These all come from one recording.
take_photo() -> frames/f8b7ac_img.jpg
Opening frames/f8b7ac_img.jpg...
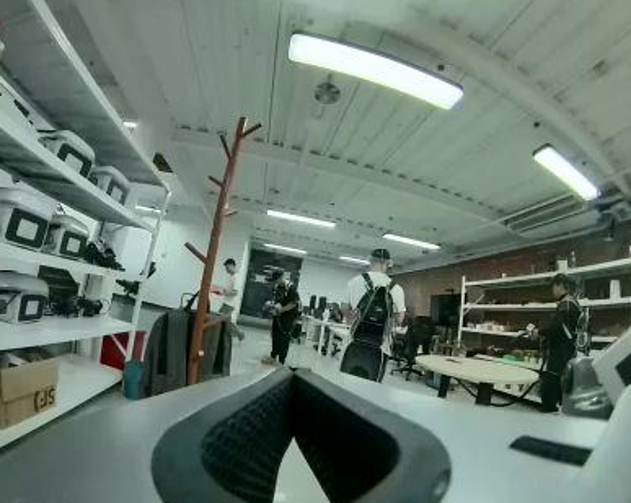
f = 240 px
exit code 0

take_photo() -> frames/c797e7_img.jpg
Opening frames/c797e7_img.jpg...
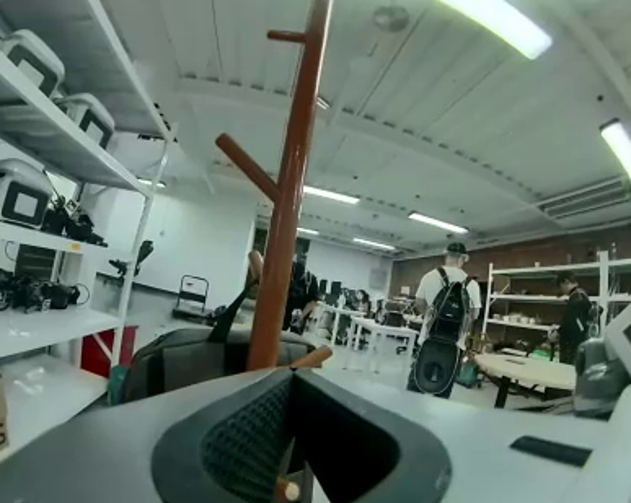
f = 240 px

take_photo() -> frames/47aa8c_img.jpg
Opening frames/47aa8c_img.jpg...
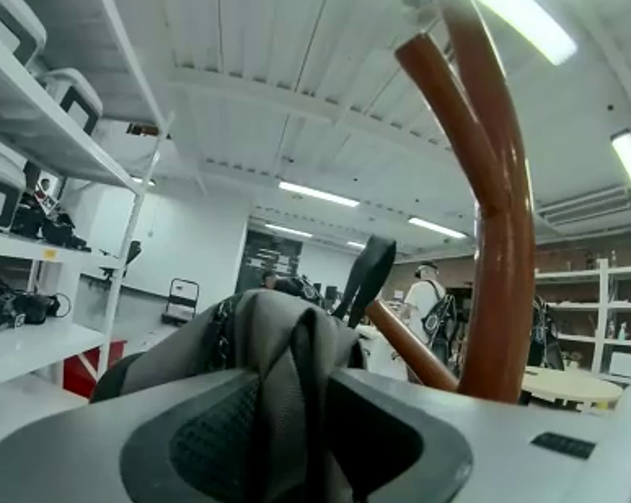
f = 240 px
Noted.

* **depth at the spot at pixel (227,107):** 2.35 m
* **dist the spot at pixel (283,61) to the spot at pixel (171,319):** 3.95 m
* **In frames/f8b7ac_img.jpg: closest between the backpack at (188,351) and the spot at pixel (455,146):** The backpack at (188,351)
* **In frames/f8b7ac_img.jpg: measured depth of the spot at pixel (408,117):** 2.08 m
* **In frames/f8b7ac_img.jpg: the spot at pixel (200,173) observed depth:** 3.67 m
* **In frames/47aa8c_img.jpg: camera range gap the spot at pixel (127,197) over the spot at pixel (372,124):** 1.50 m
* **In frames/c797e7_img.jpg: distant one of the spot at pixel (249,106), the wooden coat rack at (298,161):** The spot at pixel (249,106)
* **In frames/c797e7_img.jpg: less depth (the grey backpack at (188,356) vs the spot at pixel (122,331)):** The grey backpack at (188,356)
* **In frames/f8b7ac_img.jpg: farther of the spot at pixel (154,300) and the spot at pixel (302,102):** The spot at pixel (154,300)
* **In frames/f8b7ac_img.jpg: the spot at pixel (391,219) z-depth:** 4.43 m
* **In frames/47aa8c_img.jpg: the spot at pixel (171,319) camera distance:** 3.60 m
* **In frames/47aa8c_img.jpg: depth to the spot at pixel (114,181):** 0.96 m
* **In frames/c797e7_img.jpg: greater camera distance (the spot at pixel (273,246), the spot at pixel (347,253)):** The spot at pixel (347,253)
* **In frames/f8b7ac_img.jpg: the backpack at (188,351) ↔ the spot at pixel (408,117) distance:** 2.44 m
